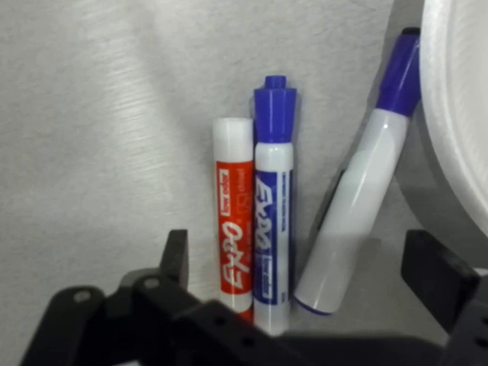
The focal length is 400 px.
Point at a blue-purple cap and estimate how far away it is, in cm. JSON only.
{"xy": [401, 79], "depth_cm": 15.9}
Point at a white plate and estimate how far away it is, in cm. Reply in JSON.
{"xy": [460, 131], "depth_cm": 15.1}
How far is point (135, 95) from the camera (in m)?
0.190
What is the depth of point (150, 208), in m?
0.203
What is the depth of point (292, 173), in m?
0.189
